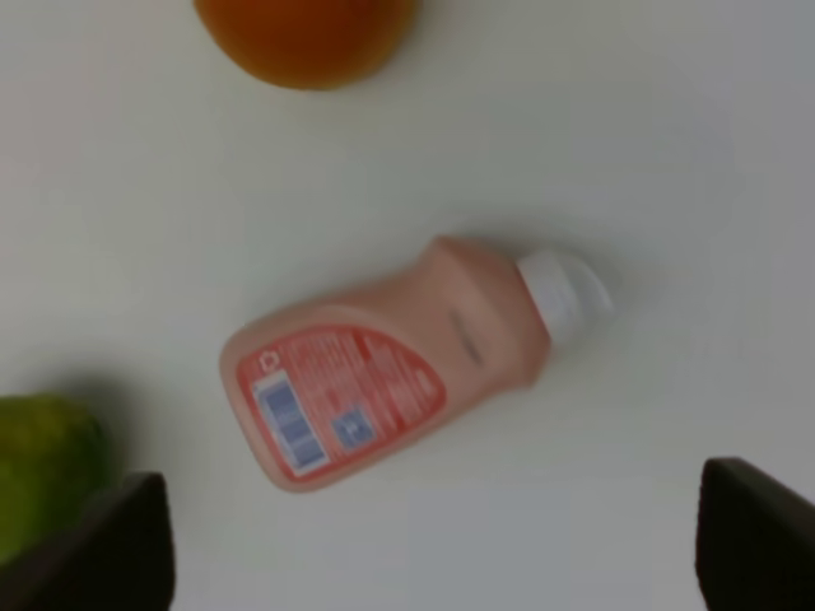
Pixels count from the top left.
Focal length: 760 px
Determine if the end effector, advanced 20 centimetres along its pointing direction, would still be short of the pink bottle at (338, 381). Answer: No.
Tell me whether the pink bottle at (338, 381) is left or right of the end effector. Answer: Left.
